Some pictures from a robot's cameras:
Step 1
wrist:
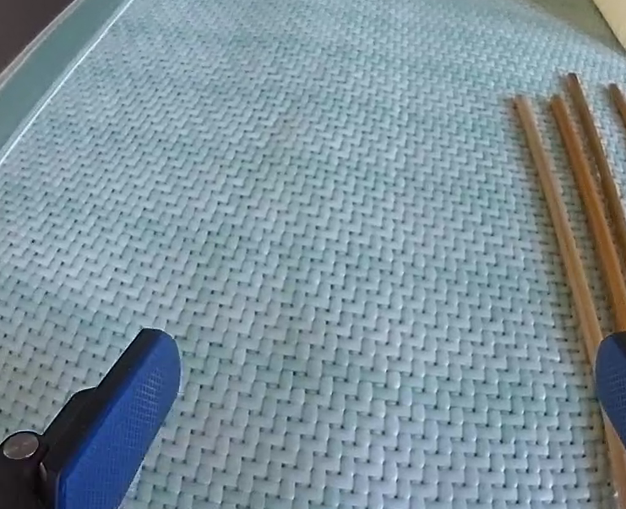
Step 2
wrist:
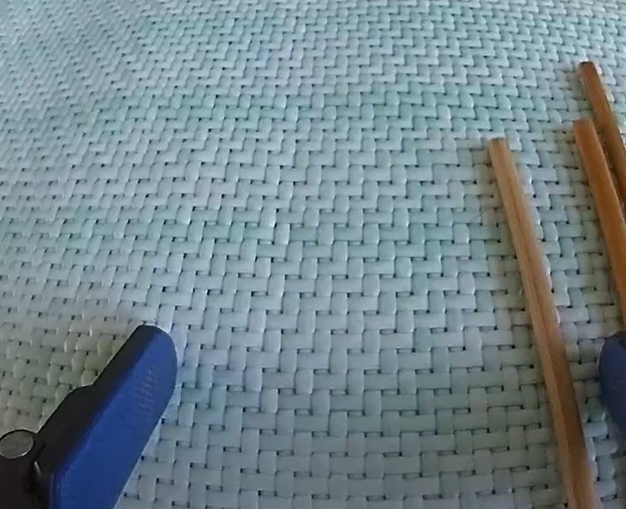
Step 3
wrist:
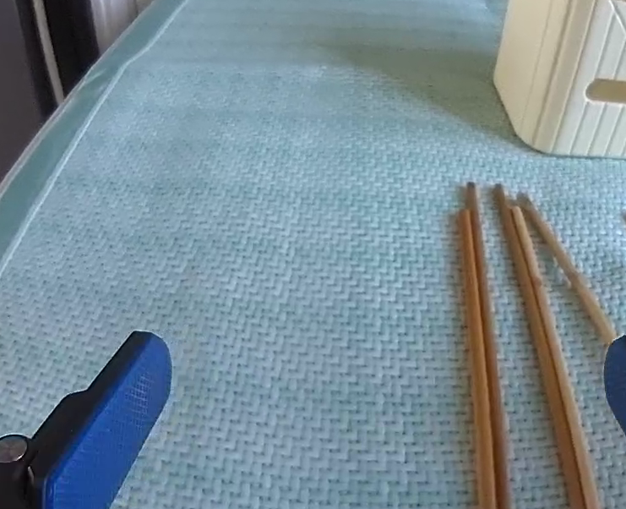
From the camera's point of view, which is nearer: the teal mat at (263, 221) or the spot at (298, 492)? spot at (298, 492)
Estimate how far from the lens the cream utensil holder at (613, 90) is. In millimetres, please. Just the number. 297
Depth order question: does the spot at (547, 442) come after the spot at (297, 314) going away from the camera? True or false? False
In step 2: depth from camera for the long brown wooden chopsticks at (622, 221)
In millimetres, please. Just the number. 120
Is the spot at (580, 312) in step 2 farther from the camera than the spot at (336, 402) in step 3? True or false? False
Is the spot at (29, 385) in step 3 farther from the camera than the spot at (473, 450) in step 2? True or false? True
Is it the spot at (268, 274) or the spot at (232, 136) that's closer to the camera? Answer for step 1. spot at (268, 274)
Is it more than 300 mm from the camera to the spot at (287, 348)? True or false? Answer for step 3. False
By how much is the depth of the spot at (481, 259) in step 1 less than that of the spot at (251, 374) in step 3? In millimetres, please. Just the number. 51
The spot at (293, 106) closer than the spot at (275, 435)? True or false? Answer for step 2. False
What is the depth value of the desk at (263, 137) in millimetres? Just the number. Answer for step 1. 216
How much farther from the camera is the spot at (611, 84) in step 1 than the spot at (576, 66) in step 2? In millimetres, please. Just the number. 104
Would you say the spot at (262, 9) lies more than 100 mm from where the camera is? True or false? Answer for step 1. True
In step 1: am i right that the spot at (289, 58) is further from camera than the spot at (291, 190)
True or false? True
